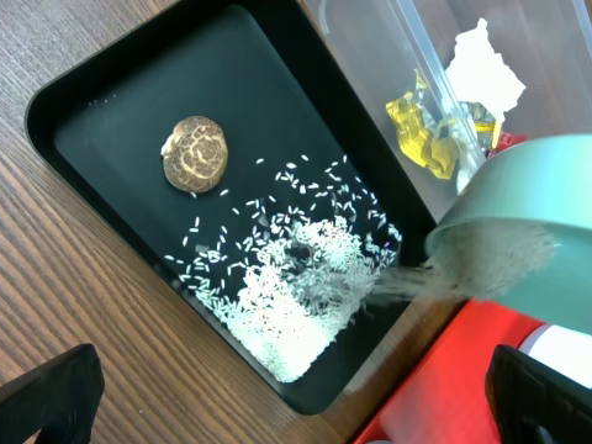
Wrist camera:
Q: Check whether the distance from the camera to pixel (321,80) exceeds 180 mm.
A: yes
Q: Range to pixel (17,65)?
A: 227 mm
Q: How far from the camera would you say pixel (400,223) is?
A: 356 mm
Q: How far into the scene is pixel (231,147), counting from the camera?
A: 288 mm
Q: depth from camera for pixel (127,116)
A: 255 mm
